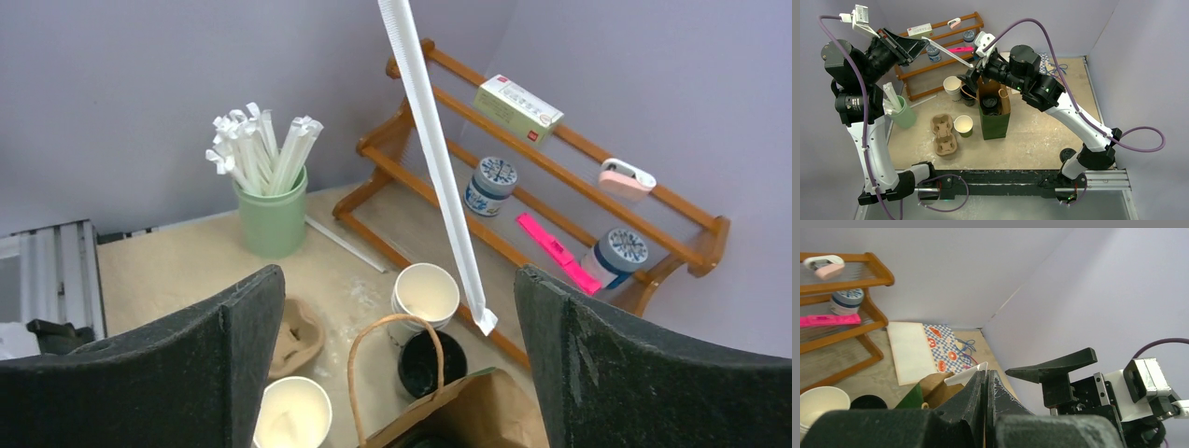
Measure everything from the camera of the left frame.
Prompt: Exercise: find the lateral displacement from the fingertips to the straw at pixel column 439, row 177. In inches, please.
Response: 0.7 inches to the right

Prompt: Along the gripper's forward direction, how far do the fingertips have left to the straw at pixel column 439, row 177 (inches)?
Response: approximately 2.4 inches

